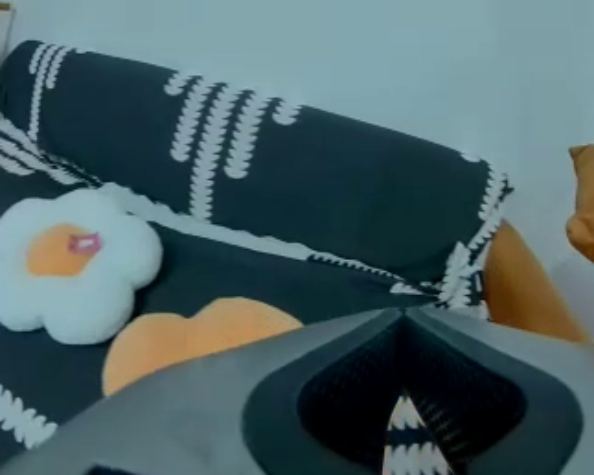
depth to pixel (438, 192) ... 48.4 cm
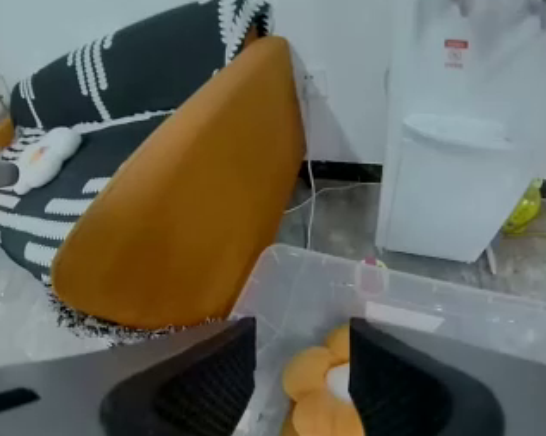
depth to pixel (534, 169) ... 32.1 cm
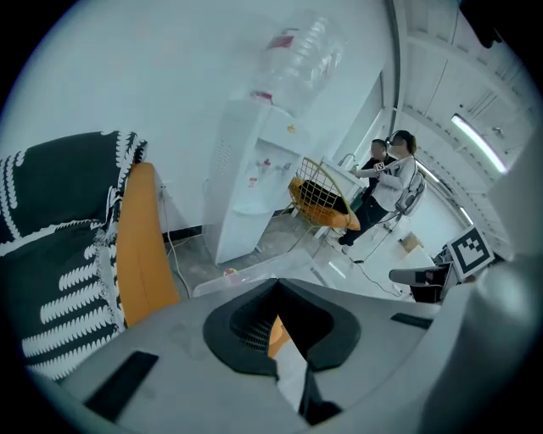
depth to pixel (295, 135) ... 42.0 cm
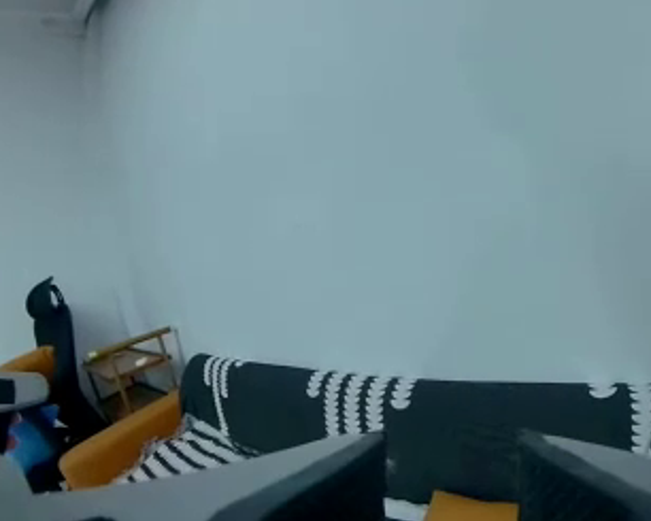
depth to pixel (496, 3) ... 38.3 cm
